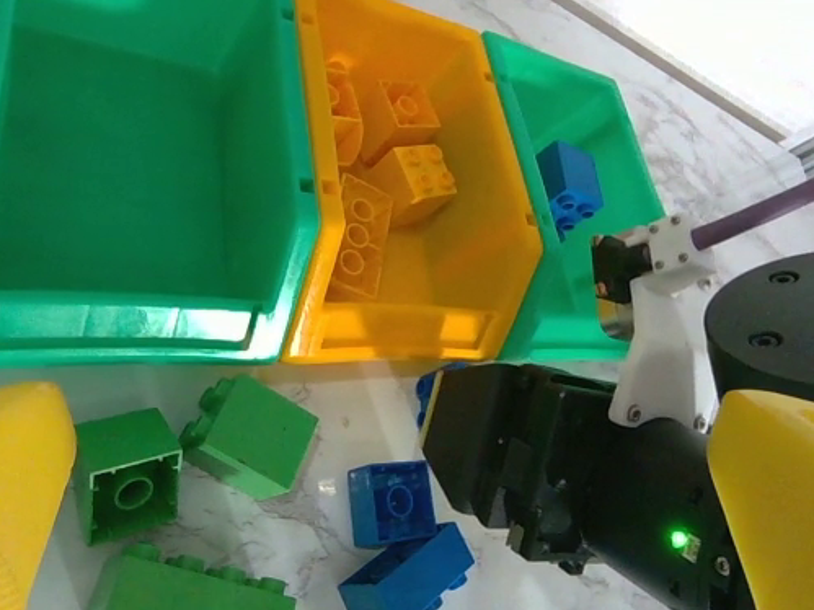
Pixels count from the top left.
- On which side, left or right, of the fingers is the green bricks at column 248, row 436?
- left
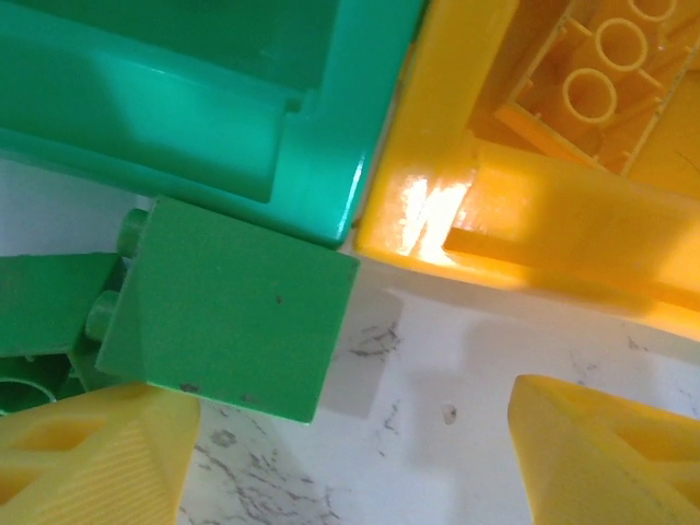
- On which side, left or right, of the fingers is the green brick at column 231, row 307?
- left
